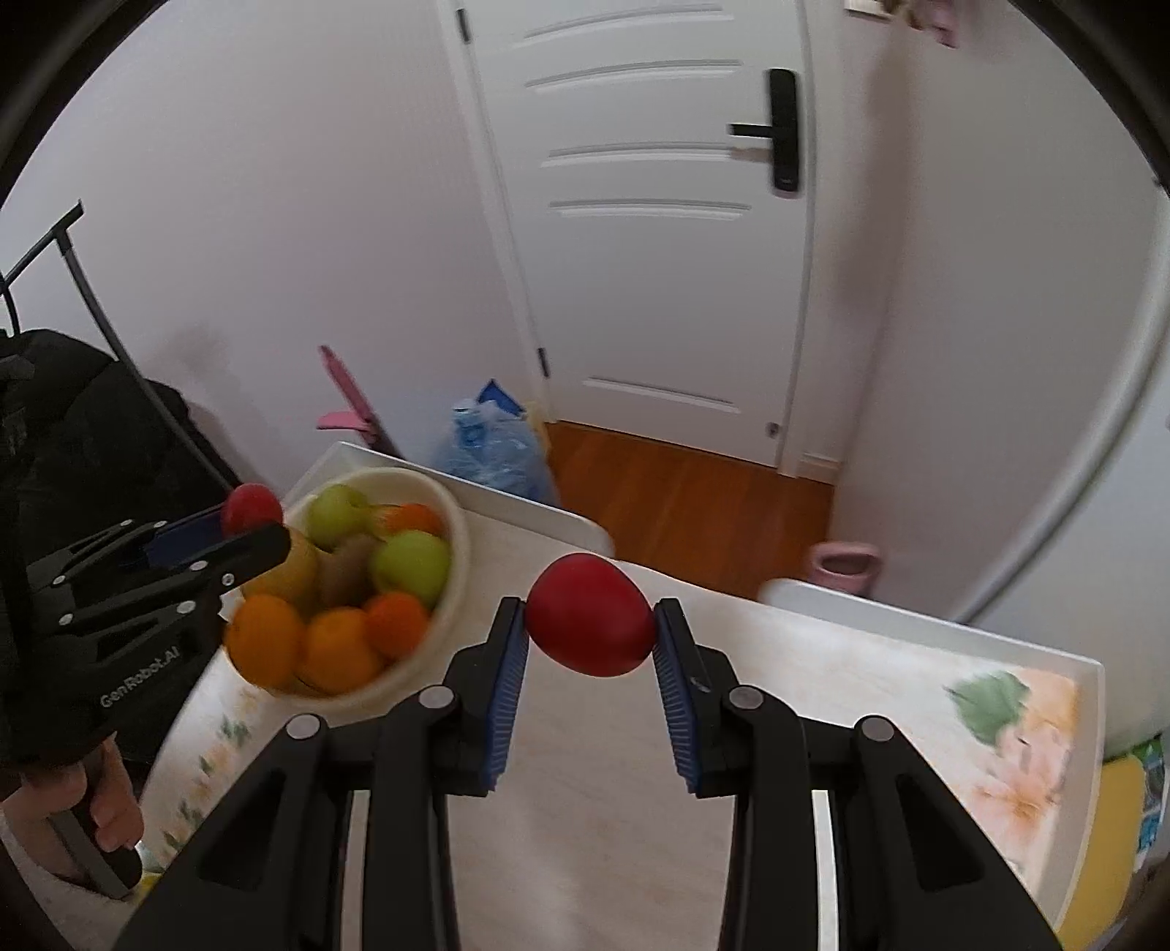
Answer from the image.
Which side edge of the image does the red tomato at (586, 615) manage to be nearer to than the small orange fruit at (338, 662), right or left? Answer: right
If a pointer moved straight across the picture from right to left, would it pass the red tomato at (586, 615) before the small orange fruit at (338, 662)? Answer: yes
To touch the red tomato at (586, 615), would the camera have to travel farther than the small orange fruit at (338, 662) is from it? Answer: no
Would the horizontal pixel coordinate of the centre be smaller than that of the white bowl at (387, 486)? Answer: no
